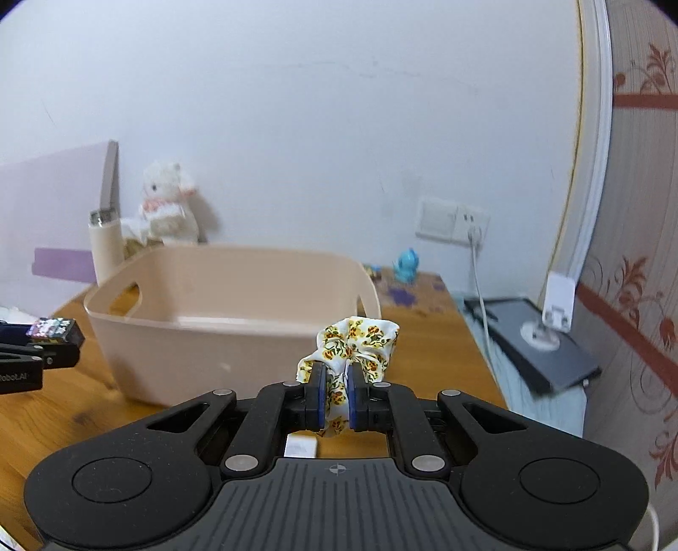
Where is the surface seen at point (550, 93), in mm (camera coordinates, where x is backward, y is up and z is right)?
(-504, 487, 508)

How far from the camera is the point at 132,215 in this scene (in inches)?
27.63

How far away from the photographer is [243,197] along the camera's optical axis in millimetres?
678

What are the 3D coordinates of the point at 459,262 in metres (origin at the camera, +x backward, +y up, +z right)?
(-0.719, 0.084, 0.296)

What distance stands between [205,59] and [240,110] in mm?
172

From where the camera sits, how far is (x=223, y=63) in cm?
53.2

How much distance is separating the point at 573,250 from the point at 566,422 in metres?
0.445

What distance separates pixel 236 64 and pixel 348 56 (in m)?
0.247

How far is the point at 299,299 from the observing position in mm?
439

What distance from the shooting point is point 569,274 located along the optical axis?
0.670 meters

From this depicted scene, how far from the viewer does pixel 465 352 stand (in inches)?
17.67

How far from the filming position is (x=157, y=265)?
389 mm

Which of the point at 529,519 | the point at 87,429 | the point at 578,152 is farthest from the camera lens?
the point at 578,152

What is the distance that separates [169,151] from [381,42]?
547 millimetres

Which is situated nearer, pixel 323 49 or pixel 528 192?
pixel 323 49

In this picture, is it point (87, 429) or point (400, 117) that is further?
point (400, 117)

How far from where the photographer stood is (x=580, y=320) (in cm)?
62.3

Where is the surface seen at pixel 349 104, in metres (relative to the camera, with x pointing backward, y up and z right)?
(-0.575, 0.404, 0.027)

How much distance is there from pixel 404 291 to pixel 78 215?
851 millimetres

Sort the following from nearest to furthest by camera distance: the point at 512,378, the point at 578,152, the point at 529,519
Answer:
the point at 529,519
the point at 512,378
the point at 578,152

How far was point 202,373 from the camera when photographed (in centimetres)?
25.3

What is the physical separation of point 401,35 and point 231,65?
377 mm
